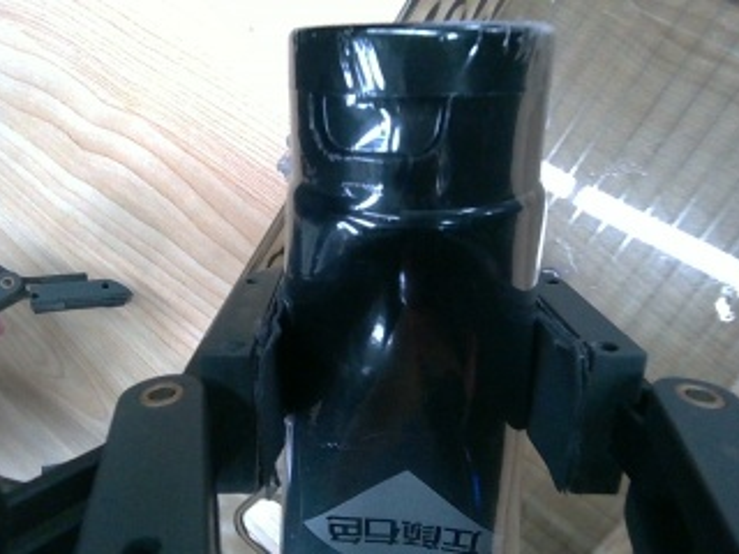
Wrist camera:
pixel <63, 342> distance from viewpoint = 0.266 m
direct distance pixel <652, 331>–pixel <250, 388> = 0.171 m
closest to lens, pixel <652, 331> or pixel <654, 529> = pixel <654, 529>
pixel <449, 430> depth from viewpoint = 0.074 m
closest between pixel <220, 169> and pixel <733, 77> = pixel <733, 77>
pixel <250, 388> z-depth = 0.070 m
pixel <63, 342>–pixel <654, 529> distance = 0.286 m
